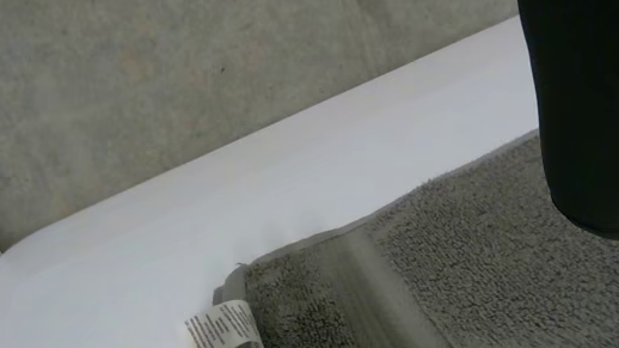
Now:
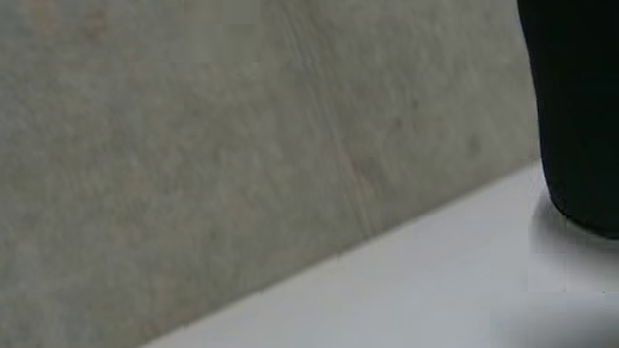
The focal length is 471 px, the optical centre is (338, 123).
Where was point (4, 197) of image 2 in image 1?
[13, 30]
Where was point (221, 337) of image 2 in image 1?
[237, 159]
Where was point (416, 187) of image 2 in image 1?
[420, 26]
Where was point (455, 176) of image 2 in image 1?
[460, 16]
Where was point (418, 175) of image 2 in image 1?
[423, 14]
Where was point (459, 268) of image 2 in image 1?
[463, 85]
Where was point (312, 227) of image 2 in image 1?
[319, 65]
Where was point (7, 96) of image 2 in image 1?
out of view
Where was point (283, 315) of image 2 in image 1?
[295, 138]
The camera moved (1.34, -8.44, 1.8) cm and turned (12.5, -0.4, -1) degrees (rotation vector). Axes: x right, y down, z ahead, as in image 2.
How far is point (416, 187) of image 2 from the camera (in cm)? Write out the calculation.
Match in image 1: (420, 26)
Lens distortion: small
Without the rotation = (420, 26) rotated by (-12.5, 0.4, 1) degrees = (422, 131)
Disparity in y = 131 - 187 = -56 px
Pixels from centre = 131 - 123 = 8 px
Depth = (focal length · move down - pixels from centre · move ahead) / disparity = (471 · (-8.44) - 8 · 1.8) / (-56) = (-3975.24 - 14.4) / (-56) = -3989.64 / (-56) = 71.2 cm
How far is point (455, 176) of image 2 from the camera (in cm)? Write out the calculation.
Match in image 1: (460, 16)
Lens distortion: small
Without the rotation = (460, 16) rotated by (-12.5, 0.4, 1) degrees = (461, 123)
Disparity in y = 123 - 176 = -53 px
Pixels from centre = 123 - 123 = 0 px
Depth = (focal length · move down - pixels from centre · move ahead) / disparity = (471 · (-8.44) - 0 · 1.8) / (-53) = (-3975.24 - 0) / (-53) = -3975.24 / (-53) = 75.0 cm
